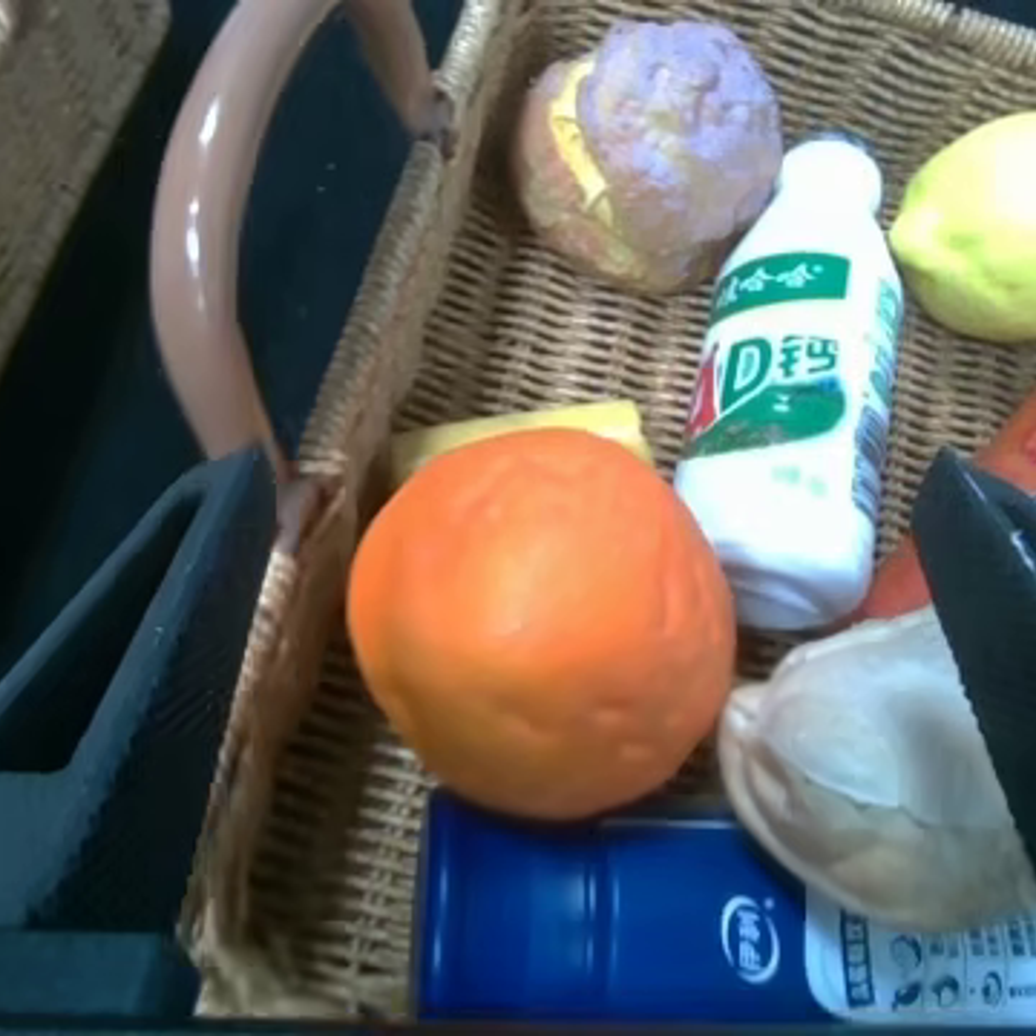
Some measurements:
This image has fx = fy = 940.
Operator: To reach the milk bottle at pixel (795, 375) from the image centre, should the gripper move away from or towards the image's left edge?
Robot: away from
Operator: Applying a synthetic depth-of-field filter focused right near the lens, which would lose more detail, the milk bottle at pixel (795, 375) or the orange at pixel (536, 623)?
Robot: the milk bottle
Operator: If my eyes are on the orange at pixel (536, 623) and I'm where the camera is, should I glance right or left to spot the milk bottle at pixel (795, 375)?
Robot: right
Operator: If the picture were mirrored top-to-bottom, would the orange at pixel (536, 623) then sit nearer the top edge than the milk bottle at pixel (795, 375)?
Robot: yes
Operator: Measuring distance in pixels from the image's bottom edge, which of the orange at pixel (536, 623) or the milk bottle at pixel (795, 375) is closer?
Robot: the orange
